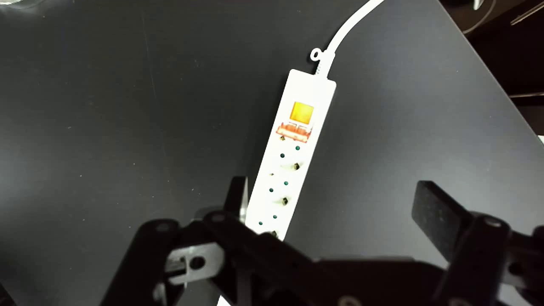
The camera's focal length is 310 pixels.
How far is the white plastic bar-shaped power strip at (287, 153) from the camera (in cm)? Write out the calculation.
Real size ≈ 5.1 cm
Opposite edges: (266, 147), (310, 161)
Size in the image = sqrt((310 - 266)^2 + (161 - 147)^2) = 46 px
Distance from the camera = focal length * real size / size in the image = 310 * 5.1 / 46 = 34.4 cm
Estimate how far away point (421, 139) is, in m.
0.341
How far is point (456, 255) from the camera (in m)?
0.090
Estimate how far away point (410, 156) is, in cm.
34.6
